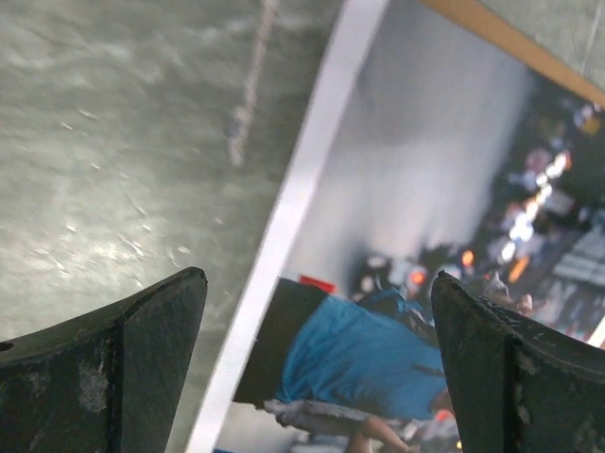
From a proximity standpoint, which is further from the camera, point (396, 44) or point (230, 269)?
point (230, 269)

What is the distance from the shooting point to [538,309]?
27.8 cm

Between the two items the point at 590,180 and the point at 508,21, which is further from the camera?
the point at 590,180

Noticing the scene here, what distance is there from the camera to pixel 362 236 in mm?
219

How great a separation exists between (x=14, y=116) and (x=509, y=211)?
0.250 meters

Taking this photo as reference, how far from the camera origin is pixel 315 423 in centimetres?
27.0

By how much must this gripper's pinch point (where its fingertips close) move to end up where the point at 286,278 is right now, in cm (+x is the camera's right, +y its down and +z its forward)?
(-1.3, 0.9, 6.9)

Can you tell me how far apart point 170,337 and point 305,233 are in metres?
0.102

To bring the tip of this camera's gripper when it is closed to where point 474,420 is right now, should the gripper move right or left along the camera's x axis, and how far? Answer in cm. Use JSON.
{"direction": "right", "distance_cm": 3.8}

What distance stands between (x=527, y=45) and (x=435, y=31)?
0.054m

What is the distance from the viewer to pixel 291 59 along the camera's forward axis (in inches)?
7.13

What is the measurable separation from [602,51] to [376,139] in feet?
0.464

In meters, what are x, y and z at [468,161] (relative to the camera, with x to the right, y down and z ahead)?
(0.090, -0.035, 0.215)

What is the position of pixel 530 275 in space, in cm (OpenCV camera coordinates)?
(15.3, 3.3, 26.2)

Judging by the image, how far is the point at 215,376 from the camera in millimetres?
235

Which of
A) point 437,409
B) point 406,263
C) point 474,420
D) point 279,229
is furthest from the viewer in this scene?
point 437,409

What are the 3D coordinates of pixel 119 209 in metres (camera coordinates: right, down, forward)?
(-0.083, -0.007, 0.192)

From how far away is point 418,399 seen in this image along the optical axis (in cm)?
28.6

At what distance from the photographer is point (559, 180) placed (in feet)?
0.772

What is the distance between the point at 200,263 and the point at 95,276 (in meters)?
0.049

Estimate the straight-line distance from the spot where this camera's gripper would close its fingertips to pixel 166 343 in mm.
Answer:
56

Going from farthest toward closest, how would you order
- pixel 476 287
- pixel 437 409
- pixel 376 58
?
pixel 437 409
pixel 476 287
pixel 376 58

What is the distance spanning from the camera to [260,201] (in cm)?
20.4

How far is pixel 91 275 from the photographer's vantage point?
0.660 feet

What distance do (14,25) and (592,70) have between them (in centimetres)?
27.5

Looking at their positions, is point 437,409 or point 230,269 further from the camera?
point 437,409

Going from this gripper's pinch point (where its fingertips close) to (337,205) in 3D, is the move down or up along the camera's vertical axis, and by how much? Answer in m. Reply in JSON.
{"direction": "up", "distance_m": 0.029}
